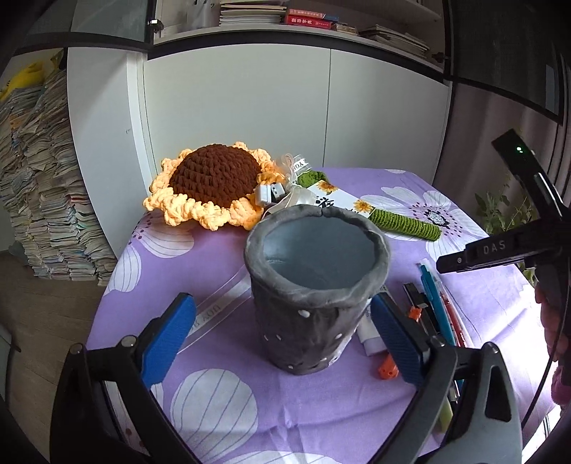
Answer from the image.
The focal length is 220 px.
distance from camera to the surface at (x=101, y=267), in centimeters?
70.5
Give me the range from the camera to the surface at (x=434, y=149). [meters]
0.691
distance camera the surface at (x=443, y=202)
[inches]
14.0
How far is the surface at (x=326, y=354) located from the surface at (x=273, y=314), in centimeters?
4.6
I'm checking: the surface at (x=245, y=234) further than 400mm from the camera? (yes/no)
no
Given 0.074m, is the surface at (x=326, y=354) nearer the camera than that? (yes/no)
no
